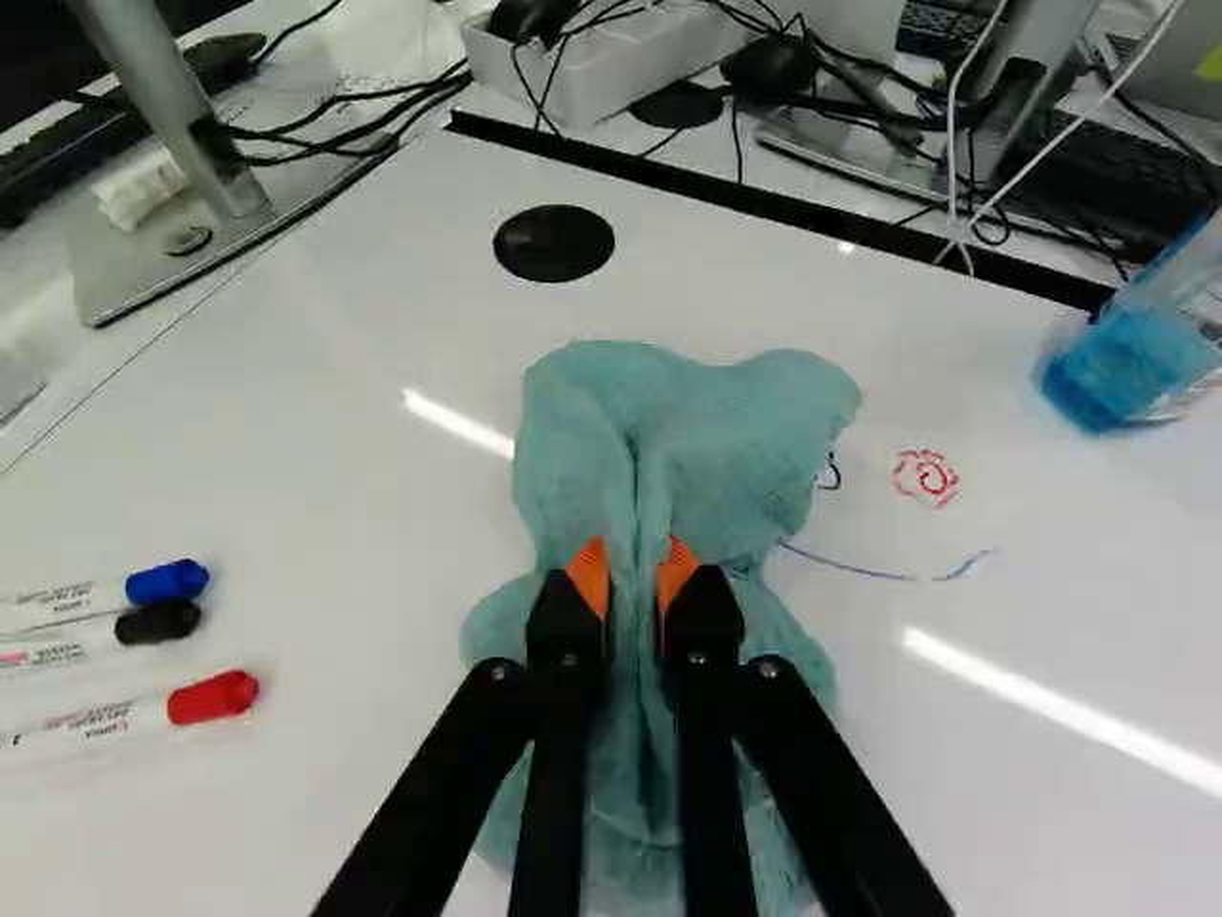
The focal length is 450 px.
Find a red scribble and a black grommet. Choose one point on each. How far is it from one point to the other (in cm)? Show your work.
Red scribble: pixel (927, 476), depth ≈ 24.7 cm
Black grommet: pixel (554, 245), depth ≈ 33.5 cm
Gap across the image ≈ 27.6 cm
Depth gap = 33.5 − 24.7 = 8.8 cm
Total distance = √(gap across the image² + depth gap²) = √(27.6² + 8.8²) = 29.0 cm
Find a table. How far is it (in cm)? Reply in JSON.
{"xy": [361, 514], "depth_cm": 23.5}
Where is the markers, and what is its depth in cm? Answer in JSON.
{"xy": [123, 723], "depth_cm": 17.4}
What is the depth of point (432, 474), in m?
0.246
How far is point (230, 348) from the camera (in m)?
0.290
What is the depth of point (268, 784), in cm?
17.8
